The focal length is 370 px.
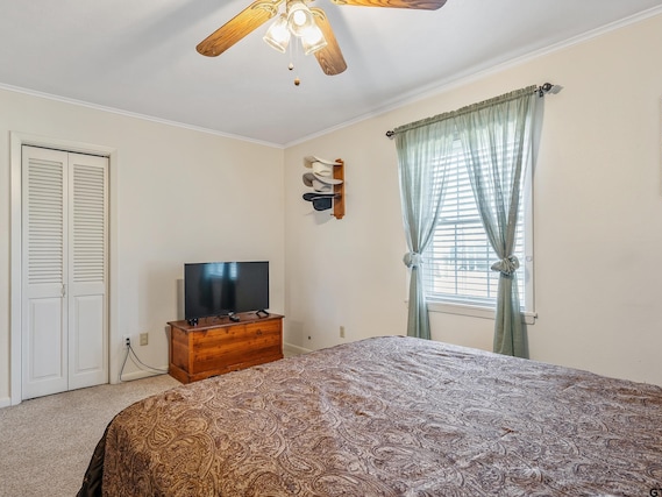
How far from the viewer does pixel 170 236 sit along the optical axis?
3795 millimetres

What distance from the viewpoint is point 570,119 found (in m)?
2.41

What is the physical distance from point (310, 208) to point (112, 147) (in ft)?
6.81

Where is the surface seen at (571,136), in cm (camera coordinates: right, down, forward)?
(154, -72, 240)

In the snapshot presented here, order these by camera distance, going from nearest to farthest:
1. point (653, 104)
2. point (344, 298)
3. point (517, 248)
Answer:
point (653, 104) → point (517, 248) → point (344, 298)

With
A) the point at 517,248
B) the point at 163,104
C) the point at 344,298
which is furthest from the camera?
the point at 344,298

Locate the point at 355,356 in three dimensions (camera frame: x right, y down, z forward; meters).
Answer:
(0.13, 0.57, 1.95)

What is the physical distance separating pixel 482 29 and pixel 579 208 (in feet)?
4.16

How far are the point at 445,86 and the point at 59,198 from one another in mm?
3434

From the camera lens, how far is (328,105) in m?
3.43

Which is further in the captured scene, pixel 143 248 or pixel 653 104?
pixel 143 248

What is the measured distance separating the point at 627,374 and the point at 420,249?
155 cm

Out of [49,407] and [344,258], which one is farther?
[344,258]

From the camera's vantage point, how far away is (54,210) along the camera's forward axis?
3.20 meters

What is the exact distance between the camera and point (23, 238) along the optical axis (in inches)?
120

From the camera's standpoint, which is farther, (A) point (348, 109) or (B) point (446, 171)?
(A) point (348, 109)

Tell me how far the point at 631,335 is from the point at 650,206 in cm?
75

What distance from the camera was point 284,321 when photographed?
4736 millimetres

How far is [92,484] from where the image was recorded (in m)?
1.31

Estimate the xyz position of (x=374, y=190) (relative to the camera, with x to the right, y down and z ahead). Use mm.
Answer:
(417, -568, 3631)

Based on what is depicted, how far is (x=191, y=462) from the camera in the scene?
98cm

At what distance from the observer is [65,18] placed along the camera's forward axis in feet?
6.88

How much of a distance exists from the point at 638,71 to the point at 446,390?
217cm
